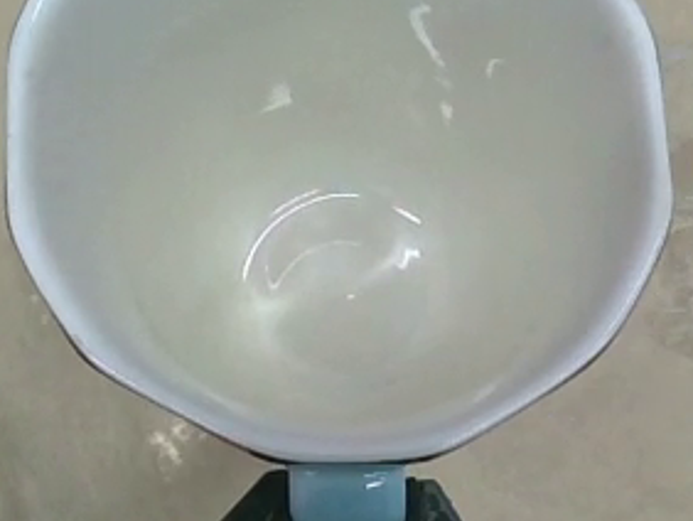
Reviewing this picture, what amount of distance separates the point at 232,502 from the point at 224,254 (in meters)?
0.11

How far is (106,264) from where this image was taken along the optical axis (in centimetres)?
11.6

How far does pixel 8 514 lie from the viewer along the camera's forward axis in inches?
8.79

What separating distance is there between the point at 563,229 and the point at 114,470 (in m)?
0.14

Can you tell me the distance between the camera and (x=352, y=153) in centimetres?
14.4

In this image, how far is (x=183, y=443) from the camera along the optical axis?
0.23m

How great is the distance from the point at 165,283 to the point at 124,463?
0.12m

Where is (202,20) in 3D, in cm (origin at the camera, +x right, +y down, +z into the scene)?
(-1.9, -3.1, 13.1)

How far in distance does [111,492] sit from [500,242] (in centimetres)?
13.4

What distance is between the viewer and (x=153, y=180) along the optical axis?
12.7 cm

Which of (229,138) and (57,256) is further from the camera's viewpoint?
(229,138)

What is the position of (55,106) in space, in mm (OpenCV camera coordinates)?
(-34, -18, 118)

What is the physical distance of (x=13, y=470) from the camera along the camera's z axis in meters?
0.23

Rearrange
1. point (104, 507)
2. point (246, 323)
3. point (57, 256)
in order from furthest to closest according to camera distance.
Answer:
point (104, 507), point (246, 323), point (57, 256)

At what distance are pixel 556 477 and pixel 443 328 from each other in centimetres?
12.0

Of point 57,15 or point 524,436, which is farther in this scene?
point 524,436

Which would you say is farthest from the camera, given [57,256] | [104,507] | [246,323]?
[104,507]

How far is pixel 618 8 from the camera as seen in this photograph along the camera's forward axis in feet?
0.41

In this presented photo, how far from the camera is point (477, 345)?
12.5 cm

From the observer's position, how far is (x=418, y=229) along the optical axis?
0.14 meters

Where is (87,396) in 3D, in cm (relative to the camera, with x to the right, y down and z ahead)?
(-6.2, 3.3, 23.0)

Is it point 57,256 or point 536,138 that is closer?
point 57,256

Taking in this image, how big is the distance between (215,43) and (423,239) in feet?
0.13
